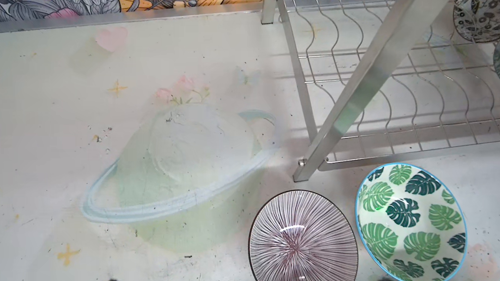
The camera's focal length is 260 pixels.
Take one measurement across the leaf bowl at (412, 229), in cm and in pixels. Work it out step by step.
Actual size ≈ 11.1 cm
Opposite edges: (366, 248), (456, 200)
Size in the image = √((456 − 366)² + (248 − 200)²) = 102 px
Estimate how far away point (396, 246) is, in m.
0.32
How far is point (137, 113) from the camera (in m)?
0.38
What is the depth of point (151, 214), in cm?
32.7
